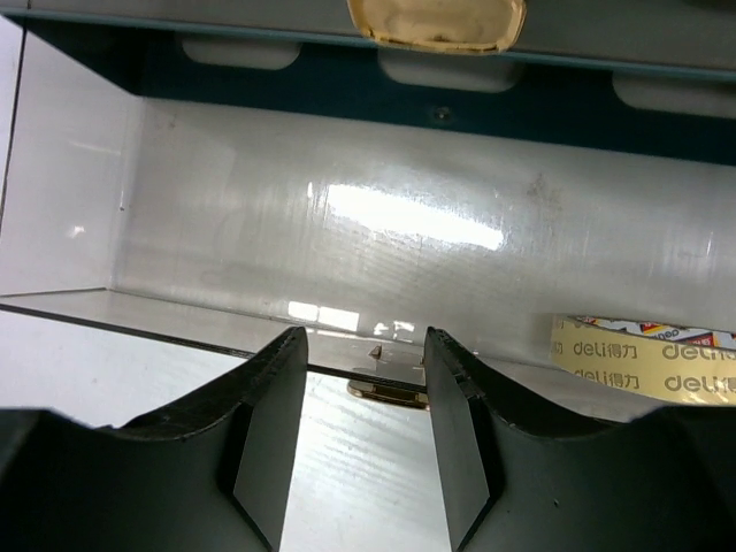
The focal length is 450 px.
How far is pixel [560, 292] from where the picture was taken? Pixel [560, 292] sits about 21.0 cm away.
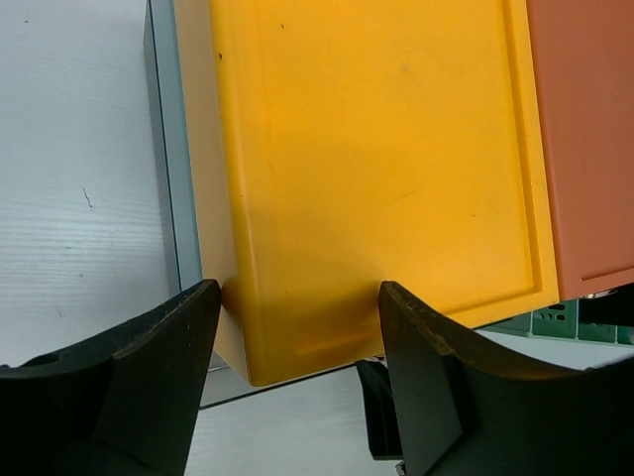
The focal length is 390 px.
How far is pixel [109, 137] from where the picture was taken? Pixel [109, 137] sits about 31.8 cm away.
